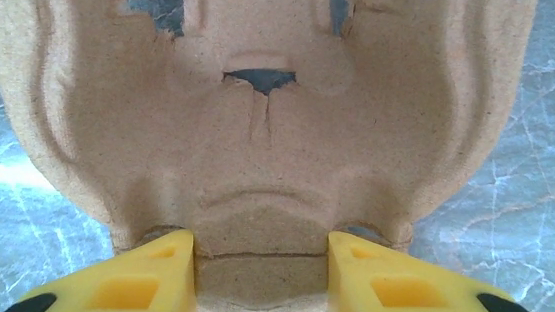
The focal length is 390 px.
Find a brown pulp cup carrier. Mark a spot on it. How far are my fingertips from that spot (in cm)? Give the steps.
Where the fingertips would meet: pixel (265, 250), depth: about 9.3 cm
Brown pulp cup carrier: pixel (136, 116), depth: about 9.8 cm
Forward = object depth - fingertip depth = 9.8 - 9.3 = 0.5 cm
Right of the fingertips: about -3.2 cm
Down from the fingertips: about -3.2 cm
Straight-line distance = sqrt(forward^2 + right^2 + down^2) = sqrt(0.5^2 + (-3.2)^2 + (-3.2)^2) = 4.6 cm
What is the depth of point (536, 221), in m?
0.139
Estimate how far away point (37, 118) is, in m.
0.079
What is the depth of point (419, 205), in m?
0.086
